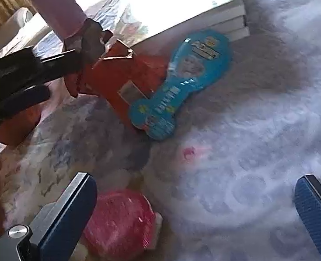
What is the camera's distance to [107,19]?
0.42 metres

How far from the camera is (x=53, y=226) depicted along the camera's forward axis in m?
0.08

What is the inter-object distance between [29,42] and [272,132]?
4.977ft

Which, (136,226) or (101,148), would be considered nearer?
(136,226)

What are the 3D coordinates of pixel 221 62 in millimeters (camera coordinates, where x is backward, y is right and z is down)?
(-198, 46, -51)

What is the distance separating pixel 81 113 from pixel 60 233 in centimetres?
20.2

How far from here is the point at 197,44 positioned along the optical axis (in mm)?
206

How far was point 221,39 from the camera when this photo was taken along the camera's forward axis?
206 millimetres

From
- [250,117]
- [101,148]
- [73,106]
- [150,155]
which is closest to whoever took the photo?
[250,117]

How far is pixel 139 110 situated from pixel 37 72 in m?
0.08

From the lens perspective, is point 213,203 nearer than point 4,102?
Yes

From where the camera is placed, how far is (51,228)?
0.272 ft

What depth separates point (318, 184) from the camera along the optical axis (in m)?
0.10

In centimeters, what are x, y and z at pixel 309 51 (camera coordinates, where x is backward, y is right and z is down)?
(-16.0, 10.2, -5.3)

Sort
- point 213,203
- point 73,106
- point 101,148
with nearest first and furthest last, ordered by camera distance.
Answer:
1. point 213,203
2. point 101,148
3. point 73,106

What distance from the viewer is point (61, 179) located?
0.22 m

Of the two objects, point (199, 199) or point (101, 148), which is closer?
point (199, 199)

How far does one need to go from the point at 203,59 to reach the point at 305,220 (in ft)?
0.47

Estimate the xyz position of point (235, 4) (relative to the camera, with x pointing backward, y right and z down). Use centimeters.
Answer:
(-20.4, 6.2, -10.6)

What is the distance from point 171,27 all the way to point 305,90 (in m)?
0.13

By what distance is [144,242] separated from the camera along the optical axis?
0.444 ft

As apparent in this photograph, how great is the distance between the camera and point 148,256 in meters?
0.14

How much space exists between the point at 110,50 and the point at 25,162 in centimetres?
16.6
